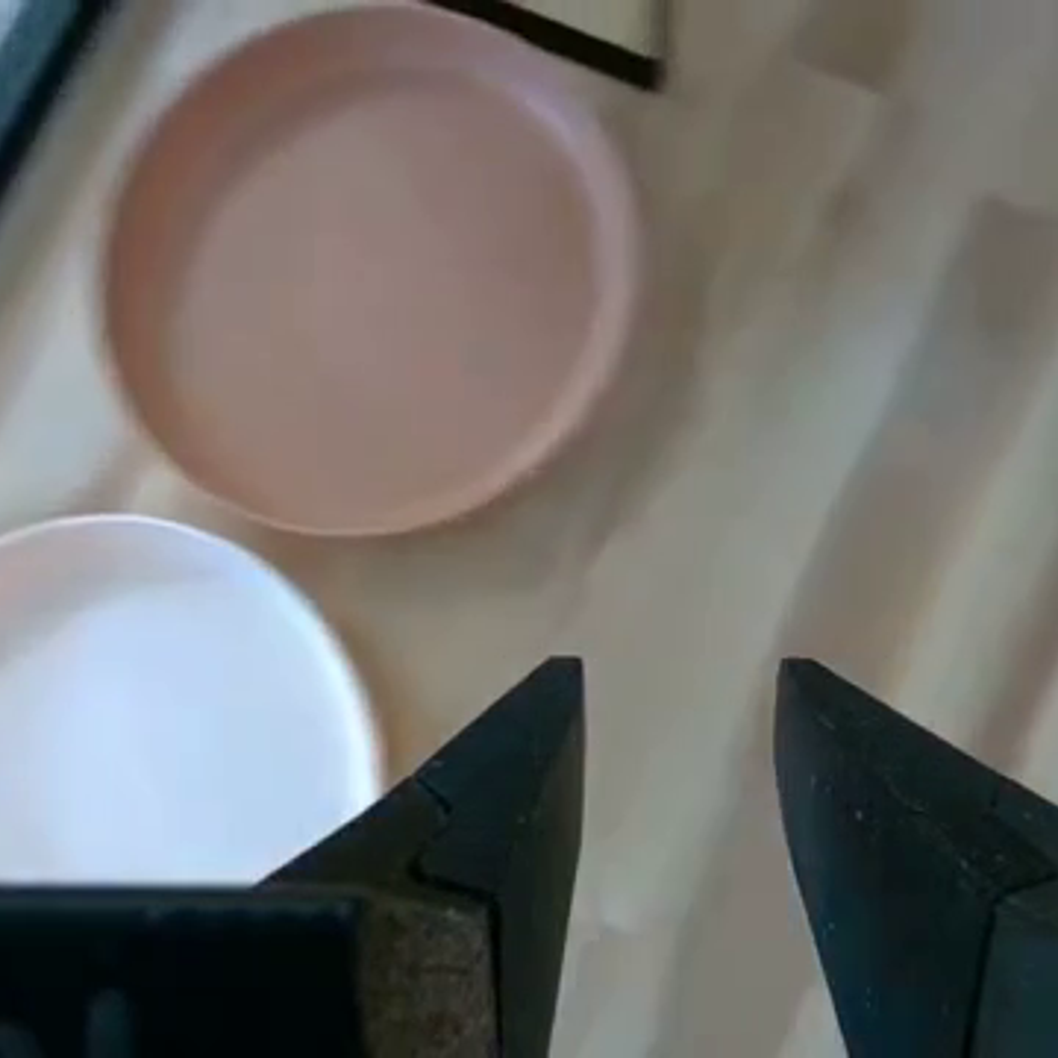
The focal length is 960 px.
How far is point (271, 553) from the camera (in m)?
0.33
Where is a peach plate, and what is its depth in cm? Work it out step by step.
Position in the image: (371, 265)
Edge pixels: (144, 428), (585, 116)
Apparent size = √((585 − 144)² + (428 − 116)²) = 540 px
Actual size ≈ 18.6 cm
Distance = focal length × actual size / apparent size = 960 × 18.6 / 540 = 33.1 cm
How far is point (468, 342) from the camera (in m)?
0.33
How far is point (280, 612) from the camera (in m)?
0.33
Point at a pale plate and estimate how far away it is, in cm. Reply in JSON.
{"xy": [101, 706], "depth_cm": 32.7}
